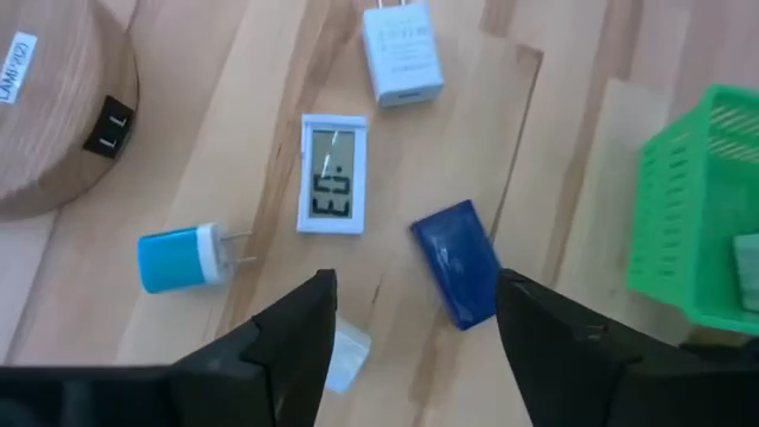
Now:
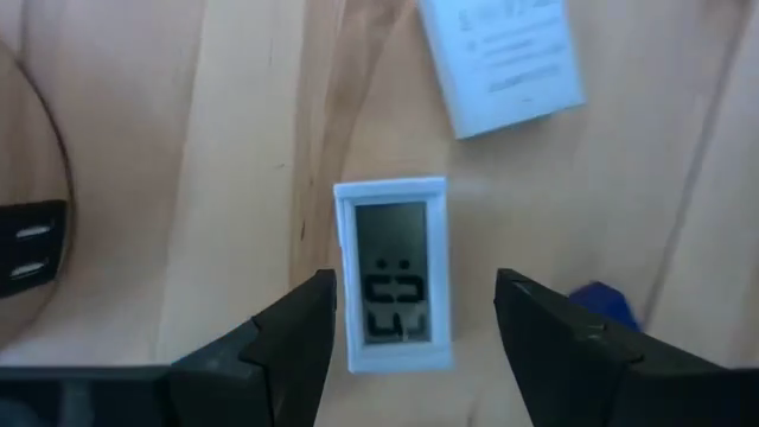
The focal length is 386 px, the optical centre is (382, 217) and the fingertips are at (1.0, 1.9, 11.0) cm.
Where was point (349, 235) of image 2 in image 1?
[308, 147]
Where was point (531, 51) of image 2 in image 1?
[416, 54]
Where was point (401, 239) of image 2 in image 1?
[338, 153]
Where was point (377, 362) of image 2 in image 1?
[316, 226]
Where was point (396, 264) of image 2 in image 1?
[334, 169]
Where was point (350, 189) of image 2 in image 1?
[311, 118]
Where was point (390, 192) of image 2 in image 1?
[335, 122]
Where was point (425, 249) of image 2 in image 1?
[352, 161]
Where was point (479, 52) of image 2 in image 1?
[388, 52]
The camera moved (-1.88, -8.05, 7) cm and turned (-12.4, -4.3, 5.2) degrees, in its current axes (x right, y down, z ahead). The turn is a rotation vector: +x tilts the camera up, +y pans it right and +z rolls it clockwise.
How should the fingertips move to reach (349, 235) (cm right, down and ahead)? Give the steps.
In image 1: (308, 147)
Lens distortion: small
Corrected for the turn = (308, 147) rotated by (12.4, 4.3, -5.2) degrees = (324, 64)
Parallax in y = 64 - 235 = -171 px
Pixels from centre = 64 - 217 = -153 px
Depth = (focal length · move down - pixels from centre · move ahead) / parallax = (386 · (-8.05) - (-153) · 7) / (-171) = (-3107.3 - (-1071)) / (-171) = -2036.3 / (-171) = 11.9 cm
Right of the camera = (x - centre x) · depth / focal length = (349 - 382) · 11.9 / 386 = -1.0 cm
Down from the camera = (y - centre y) · depth / focal length = (235 - 217) · 11.9 / 386 = 0.6 cm
From the fingertips = (right, down, depth) - fingertips = (-1.0, 0.6, 11.9) - (1.0, 1.9, 11.0) = (-2.0, -1.3, 0.9) cm
Between the fingers? maybe
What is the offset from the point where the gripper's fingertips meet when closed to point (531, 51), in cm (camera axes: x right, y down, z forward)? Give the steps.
In image 1: (416, 54)
Lens distortion: small
Corrected for the turn = (416, 54) rotated by (12.4, 4.3, -5.2) degrees = (431, -63)
Parallax in y = -63 - 51 = -114 px
Pixels from centre = -63 - 217 = -280 px
Depth = (focal length · move down - pixels from centre · move ahead) / parallax = (386 · (-8.05) - (-280) · 7) / (-114) = (-3107.3 - (-1960)) / (-114) = -1147.3 / (-114) = 10.1 cm
Right of the camera = (x - centre x) · depth / focal length = (531 - 382) · 10.1 / 386 = 3.9 cm
Down from the camera = (y - centre y) · depth / focal length = (51 - 217) · 10.1 / 386 = -4.3 cm
From the fingertips = (right, down, depth) - fingertips = (3.9, -4.3, 10.1) - (1.0, 1.9, 11.0) = (2.9, -6.2, -0.9) cm
Between the fingers? no
